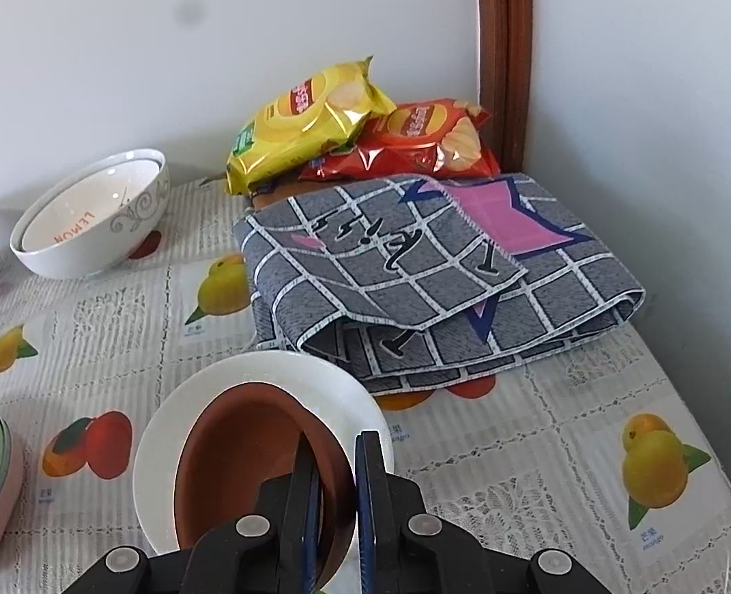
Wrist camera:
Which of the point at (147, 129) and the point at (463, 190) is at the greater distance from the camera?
The point at (147, 129).
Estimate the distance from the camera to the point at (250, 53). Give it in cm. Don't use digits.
Forty-four centimetres.
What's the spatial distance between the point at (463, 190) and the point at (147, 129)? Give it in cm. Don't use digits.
Thirty-nine centimetres.
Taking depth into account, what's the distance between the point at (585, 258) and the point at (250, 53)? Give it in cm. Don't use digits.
Forty-three centimetres.
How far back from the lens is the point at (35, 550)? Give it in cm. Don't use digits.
Seventeen centimetres.
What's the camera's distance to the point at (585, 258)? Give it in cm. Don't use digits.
Twenty-seven centimetres.
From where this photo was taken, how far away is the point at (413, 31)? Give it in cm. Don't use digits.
Forty-seven centimetres.
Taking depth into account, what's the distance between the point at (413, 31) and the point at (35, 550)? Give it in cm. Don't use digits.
Sixty-six centimetres.
